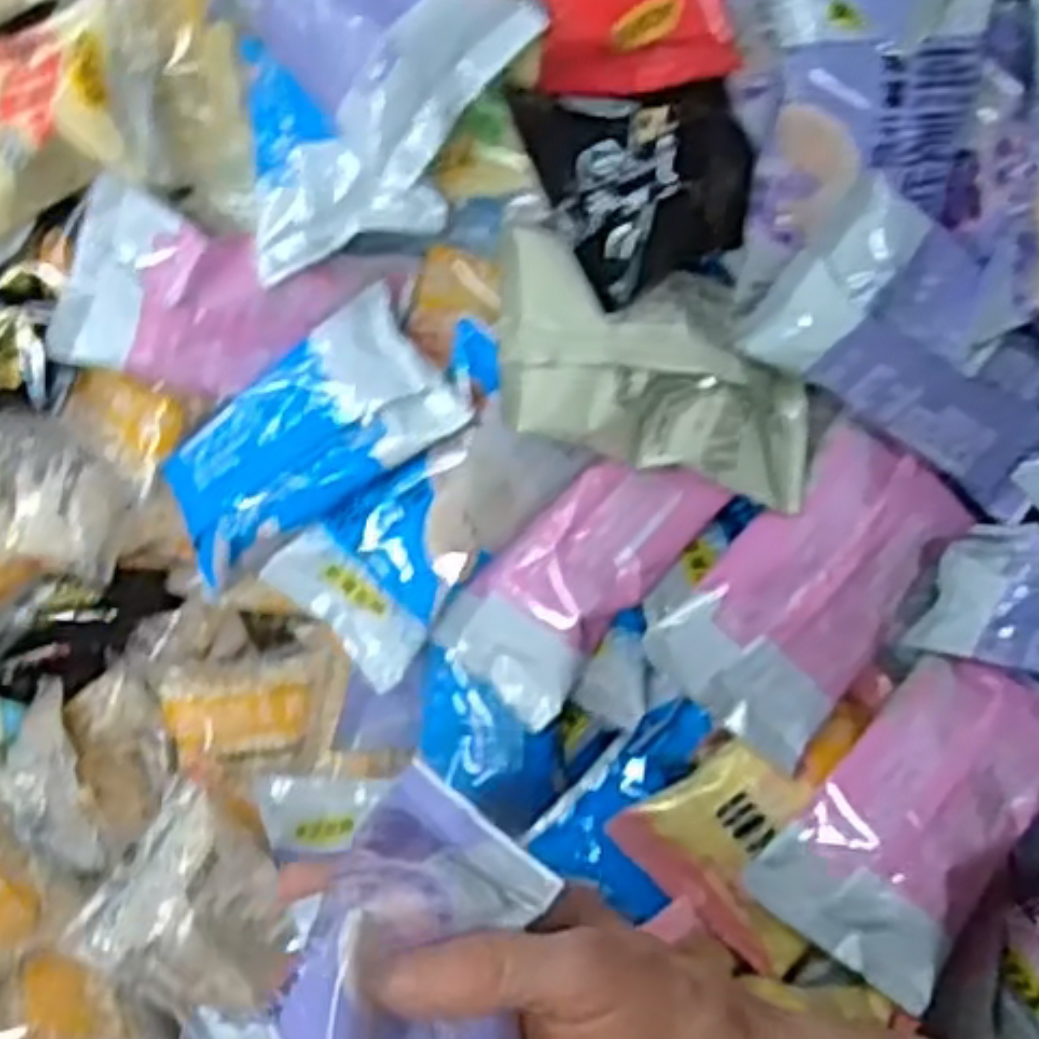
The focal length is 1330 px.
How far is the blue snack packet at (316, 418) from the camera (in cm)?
46.2
